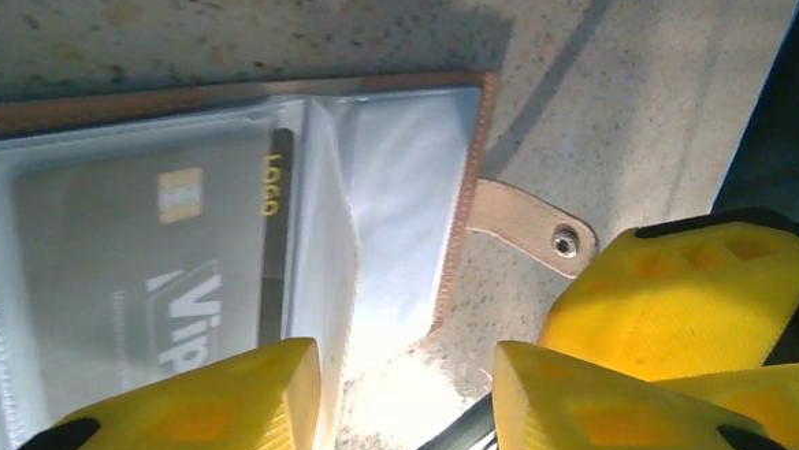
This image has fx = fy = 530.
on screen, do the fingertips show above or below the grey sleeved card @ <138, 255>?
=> below
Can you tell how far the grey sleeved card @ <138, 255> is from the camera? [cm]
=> 10.2
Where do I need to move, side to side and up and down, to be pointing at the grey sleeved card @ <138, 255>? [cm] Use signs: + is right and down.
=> -5.1, -1.2
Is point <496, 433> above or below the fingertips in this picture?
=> below
